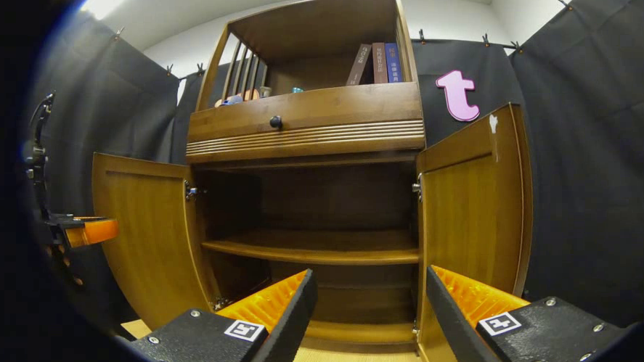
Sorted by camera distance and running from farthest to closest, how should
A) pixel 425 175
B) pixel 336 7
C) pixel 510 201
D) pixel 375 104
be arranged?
pixel 336 7 → pixel 375 104 → pixel 425 175 → pixel 510 201

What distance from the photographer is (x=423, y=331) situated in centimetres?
37.5

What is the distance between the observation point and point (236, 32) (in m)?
0.699

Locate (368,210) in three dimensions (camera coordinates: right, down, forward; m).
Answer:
(0.170, 0.124, 0.847)

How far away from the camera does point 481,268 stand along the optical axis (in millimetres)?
169

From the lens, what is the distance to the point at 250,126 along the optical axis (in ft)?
1.655

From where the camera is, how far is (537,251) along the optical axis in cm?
70.9

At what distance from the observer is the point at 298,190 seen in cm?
92.3

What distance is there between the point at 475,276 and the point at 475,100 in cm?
104.8

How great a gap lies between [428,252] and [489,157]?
28.2cm

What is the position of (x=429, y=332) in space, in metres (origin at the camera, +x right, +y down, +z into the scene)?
(0.195, 0.365, 0.347)

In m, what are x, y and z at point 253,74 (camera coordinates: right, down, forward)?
(-0.322, -0.509, 0.888)

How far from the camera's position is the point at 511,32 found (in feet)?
3.924

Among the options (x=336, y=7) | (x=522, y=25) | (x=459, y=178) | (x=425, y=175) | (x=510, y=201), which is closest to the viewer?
(x=510, y=201)

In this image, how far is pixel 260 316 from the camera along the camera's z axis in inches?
3.74

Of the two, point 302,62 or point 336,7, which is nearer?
point 336,7

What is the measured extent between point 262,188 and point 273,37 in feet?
2.329

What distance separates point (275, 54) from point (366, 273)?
1135 mm

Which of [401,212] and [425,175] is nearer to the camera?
[425,175]

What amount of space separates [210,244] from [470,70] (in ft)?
4.600

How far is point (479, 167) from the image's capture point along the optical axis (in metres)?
0.177

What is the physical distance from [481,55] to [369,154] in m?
1.142

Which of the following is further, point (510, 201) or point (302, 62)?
point (302, 62)
